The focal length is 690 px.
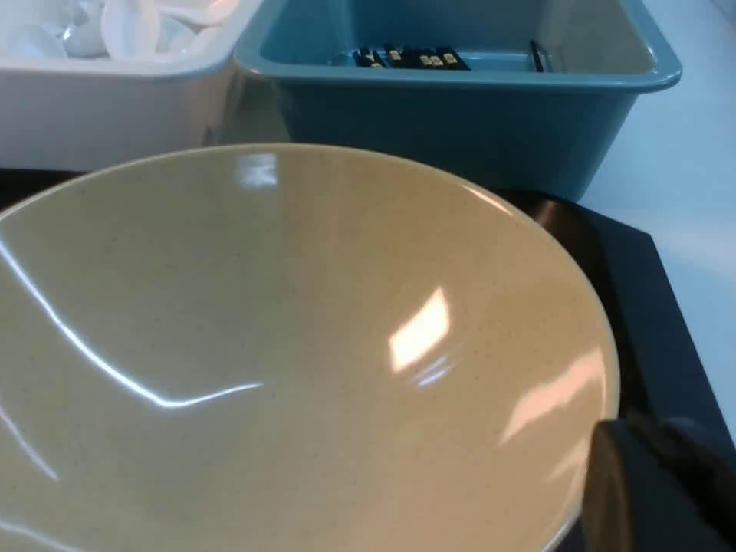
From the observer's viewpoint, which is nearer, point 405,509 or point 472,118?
point 405,509

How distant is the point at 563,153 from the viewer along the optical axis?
1.232 ft

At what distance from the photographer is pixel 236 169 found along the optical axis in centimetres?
29.7

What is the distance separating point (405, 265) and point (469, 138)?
11.6cm

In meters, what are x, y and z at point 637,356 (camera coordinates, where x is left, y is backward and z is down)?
(-0.106, -0.271, 0.032)

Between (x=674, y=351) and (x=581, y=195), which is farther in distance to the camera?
(x=581, y=195)

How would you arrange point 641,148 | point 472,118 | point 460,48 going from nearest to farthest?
1. point 472,118
2. point 641,148
3. point 460,48

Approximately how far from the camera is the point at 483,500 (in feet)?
0.715

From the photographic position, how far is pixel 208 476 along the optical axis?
0.261 m

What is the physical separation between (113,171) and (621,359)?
0.717 ft

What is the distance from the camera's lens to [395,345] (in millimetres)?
286

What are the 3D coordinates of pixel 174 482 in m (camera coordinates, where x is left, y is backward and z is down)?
(0.071, -0.258, 0.076)

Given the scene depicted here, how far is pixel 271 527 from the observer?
0.245 m

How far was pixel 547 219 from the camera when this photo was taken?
38.7cm

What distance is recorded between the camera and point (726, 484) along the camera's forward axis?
0.089 metres

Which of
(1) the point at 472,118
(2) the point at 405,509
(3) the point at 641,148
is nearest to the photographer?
(2) the point at 405,509

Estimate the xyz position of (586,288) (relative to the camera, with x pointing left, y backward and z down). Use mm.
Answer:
(-70, -219, 4)

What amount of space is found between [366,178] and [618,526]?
0.729 feet

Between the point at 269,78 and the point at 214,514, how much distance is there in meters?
0.210

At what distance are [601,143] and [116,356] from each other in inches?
10.30

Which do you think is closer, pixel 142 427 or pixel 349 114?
pixel 142 427

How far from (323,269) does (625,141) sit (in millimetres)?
266

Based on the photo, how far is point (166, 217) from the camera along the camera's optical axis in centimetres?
29.2
